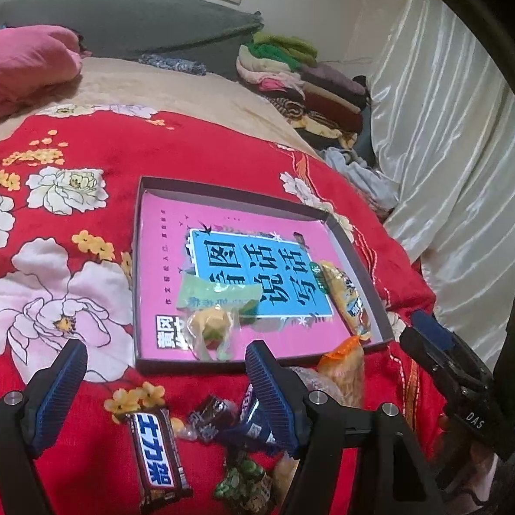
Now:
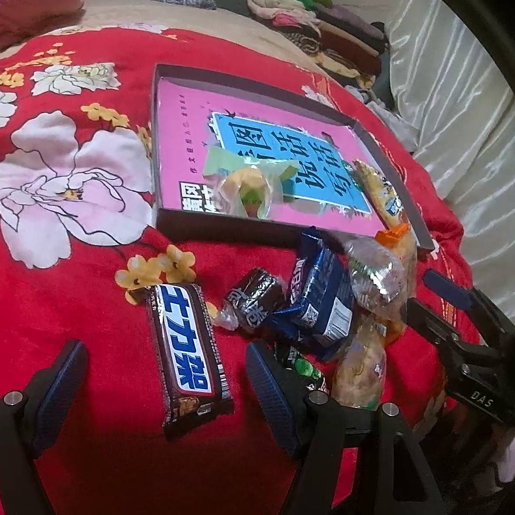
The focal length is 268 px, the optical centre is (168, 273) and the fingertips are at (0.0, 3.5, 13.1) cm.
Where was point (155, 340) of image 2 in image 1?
[133, 451]
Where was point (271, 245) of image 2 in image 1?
[228, 373]
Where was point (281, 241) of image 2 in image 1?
[236, 370]
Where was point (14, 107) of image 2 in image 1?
[12, 219]
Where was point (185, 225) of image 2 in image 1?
[158, 366]
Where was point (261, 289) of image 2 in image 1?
[216, 412]
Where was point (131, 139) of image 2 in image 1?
[115, 272]
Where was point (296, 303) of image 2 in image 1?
[243, 423]
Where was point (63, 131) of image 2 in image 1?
[56, 260]
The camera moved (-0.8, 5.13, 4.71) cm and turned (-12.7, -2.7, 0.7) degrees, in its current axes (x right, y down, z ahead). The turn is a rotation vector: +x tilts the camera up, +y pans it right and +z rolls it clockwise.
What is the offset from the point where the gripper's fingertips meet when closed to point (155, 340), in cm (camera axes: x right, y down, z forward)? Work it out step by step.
Same point in image 1: (133, 451)
Lens distortion: too large to triangulate
Depth ≈ 12.5 cm
Right of the camera = (x − centre x) × depth / focal length = (155 − 168) × 12.5 / 268 = -0.6 cm
Down from the camera = (y − centre y) × depth / focal length = (340 − 273) × 12.5 / 268 = 3.1 cm
From the fingertips = (right, down, depth) − fingertips = (-0.6, 3.1, 12.5) − (0.0, 3.5, 13.1) = (-0.6, -0.4, -0.6) cm
Would closing now pinch that exact spot? yes
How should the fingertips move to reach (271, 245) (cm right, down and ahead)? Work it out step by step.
Same point in image 1: (228, 373)
Lens distortion: too large to triangulate
Depth ≈ 16.1 cm
Right of the camera ≈ 6.6 cm
Down from the camera ≈ -1.8 cm
From the fingertips = (right, down, depth) − fingertips = (6.6, -1.8, 16.1) − (0.0, 3.5, 13.1) = (6.6, -5.3, 3.0) cm
Would closing now pinch that exact spot? no
